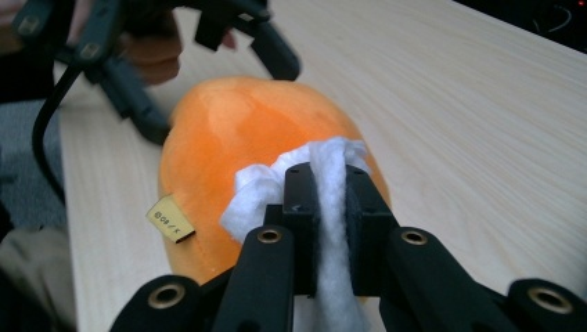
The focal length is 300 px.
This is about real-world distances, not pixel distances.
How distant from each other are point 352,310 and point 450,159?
0.741 feet

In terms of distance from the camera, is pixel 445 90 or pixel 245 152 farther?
pixel 445 90

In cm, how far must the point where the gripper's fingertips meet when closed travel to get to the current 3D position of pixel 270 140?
2.4

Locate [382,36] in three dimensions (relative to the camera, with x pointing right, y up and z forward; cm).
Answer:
(12.6, 18.1, 42.0)

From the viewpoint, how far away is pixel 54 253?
11.87 inches

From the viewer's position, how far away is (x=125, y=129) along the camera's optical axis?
0.282 m

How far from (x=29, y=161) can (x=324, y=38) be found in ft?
4.384

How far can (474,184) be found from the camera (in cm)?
24.2

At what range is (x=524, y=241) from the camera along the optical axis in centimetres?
20.8

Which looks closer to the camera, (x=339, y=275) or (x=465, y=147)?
(x=339, y=275)

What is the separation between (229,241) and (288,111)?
59 mm

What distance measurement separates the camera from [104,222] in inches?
8.47

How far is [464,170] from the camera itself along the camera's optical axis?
0.252 metres

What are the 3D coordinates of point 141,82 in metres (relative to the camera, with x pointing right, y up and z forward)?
(-0.072, 0.040, 0.143)

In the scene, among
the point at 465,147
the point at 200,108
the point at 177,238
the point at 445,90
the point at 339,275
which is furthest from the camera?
the point at 445,90

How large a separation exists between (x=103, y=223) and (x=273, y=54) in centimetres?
16.8

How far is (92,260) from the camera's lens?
0.195 metres

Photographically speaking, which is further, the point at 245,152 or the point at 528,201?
the point at 528,201

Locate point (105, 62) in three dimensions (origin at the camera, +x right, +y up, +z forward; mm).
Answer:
(-89, 49, 142)

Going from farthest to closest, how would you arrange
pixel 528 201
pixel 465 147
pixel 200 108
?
pixel 465 147 → pixel 528 201 → pixel 200 108

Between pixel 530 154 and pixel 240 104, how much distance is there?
0.893 ft

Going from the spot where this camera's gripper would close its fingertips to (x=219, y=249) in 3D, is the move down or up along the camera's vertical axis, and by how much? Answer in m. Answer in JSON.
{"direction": "down", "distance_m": 0.021}

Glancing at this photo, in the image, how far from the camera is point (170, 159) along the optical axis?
5.40 inches

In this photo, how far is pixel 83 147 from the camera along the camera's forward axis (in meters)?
0.266

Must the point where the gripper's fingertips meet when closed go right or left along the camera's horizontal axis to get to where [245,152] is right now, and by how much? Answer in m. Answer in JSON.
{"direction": "left", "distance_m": 0.026}

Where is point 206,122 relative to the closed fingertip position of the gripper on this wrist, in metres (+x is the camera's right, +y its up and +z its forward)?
(-0.044, 0.024, 0.011)

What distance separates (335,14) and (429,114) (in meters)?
0.260
